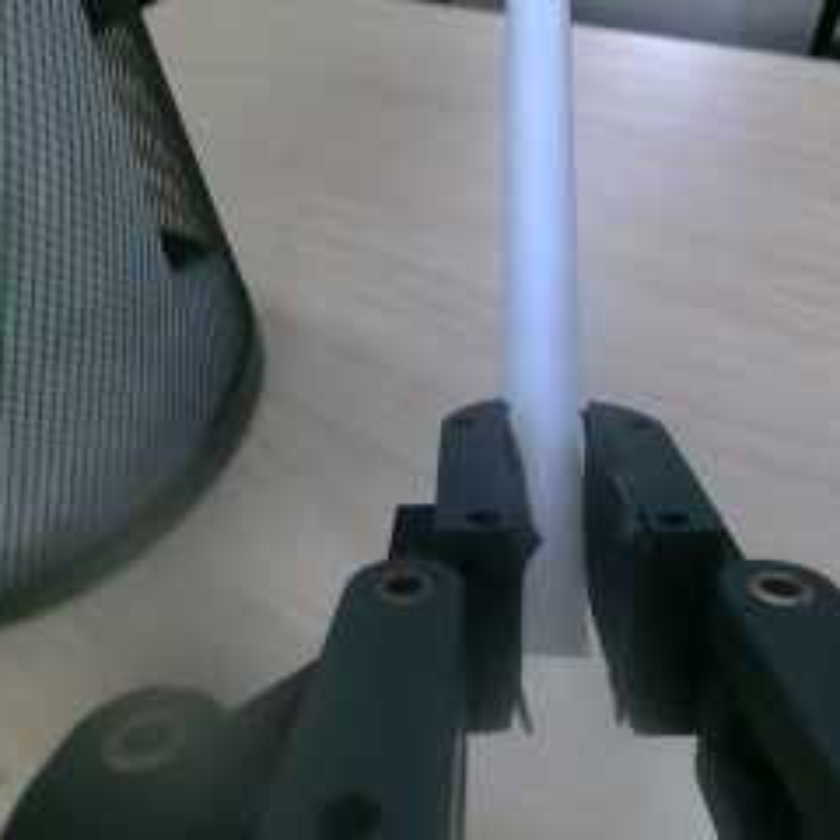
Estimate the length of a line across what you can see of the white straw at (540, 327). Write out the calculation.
True size ~ 1.0 cm
Edges: (507, 328), (574, 326)
Size in pixels = sqrt((574 - 507)**2 + (328 - 326)**2) = 67 px
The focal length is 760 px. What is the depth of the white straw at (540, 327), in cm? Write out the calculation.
Distance = focal length * true size / size in pixels = 760 * 1.0 / 67 = 11.3 cm
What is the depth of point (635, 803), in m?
0.183
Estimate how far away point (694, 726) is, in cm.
7.9
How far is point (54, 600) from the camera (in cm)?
24.3
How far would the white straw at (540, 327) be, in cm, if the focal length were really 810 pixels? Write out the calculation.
Distance = focal length * true size / size in pixels = 810 * 1.0 / 67 = 12.1 cm
